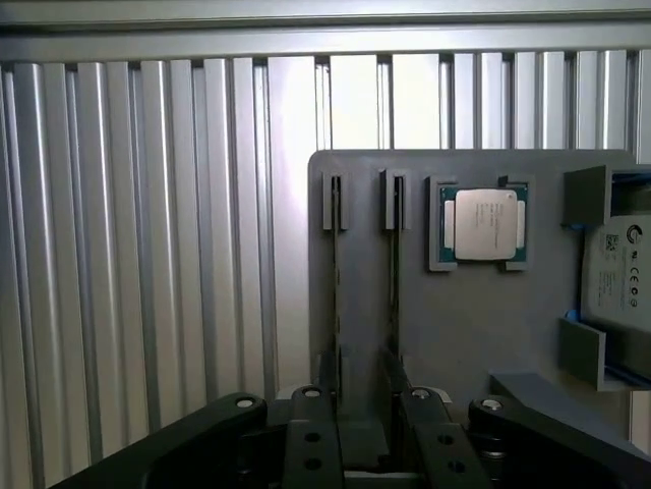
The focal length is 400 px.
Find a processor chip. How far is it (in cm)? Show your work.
Location: (484, 211)
Opposite edges: (486, 188), (486, 259)
Apparent span = 259 - 188 = 71 px
Physical span ≈ 4.2 cm
Distance from the camera = focal length * physical span / apparent span = 400 * 4.2 / 71 = 23.7 cm
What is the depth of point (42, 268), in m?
0.263
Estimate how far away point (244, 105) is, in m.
0.258
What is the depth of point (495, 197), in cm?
23.9
